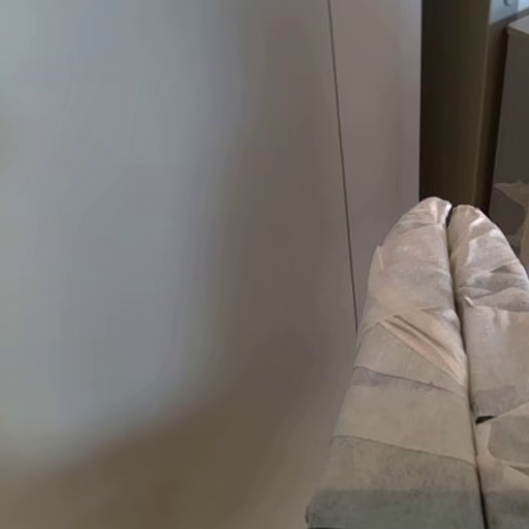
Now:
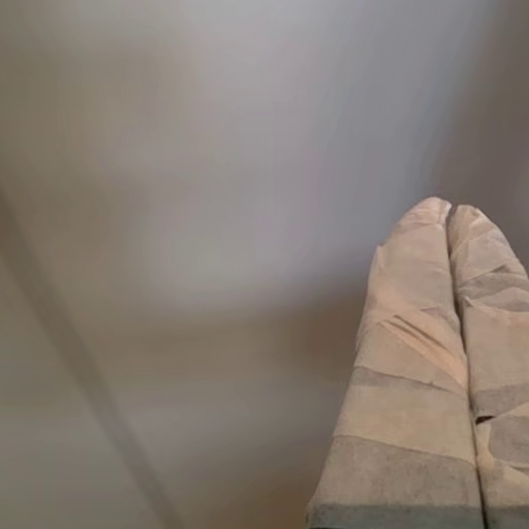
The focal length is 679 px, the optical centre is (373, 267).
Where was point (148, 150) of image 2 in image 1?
out of view
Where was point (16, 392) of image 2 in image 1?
out of view
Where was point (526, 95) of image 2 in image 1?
[213, 217]
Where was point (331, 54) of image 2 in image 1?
out of view
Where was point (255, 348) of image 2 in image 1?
out of view
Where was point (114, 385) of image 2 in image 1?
out of view
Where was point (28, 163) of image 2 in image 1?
out of view
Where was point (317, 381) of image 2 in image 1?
out of view
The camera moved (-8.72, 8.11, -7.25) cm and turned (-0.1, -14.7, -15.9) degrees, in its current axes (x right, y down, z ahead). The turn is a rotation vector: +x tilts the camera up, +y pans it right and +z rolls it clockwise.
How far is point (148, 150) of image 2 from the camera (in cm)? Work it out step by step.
Same point in image 1: out of view, so can't triangulate
Estimated depth ≈ 41.1 cm
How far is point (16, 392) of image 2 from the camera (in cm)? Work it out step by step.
Same point in image 1: out of view, so can't triangulate
Estimated depth ≈ 51.4 cm
